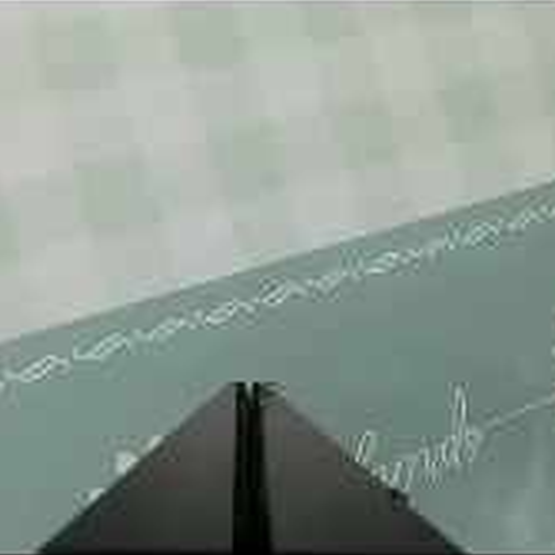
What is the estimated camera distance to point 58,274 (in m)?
0.412

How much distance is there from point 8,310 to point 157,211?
0.310 feet

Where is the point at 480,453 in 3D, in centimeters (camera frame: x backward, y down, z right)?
(-48.1, 10.6, 12.2)

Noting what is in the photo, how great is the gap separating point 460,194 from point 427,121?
50 mm

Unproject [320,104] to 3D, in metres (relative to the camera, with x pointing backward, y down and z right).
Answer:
(-0.475, -0.102, 0.026)

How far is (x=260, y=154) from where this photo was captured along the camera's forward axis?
458 mm

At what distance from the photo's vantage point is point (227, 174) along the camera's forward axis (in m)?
0.450

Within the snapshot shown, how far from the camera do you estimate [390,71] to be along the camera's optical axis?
0.494 metres

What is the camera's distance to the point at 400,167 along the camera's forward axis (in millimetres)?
488

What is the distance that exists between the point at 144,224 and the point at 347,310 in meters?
0.126

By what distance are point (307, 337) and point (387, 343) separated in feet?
0.165

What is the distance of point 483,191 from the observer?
507 mm

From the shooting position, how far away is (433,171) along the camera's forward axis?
0.496m

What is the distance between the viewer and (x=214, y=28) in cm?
45.8

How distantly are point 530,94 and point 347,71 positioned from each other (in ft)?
0.429

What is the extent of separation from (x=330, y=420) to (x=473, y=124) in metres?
0.209

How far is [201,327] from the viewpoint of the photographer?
433mm

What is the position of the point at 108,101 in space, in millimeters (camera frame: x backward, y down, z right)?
(-432, -96, -92)
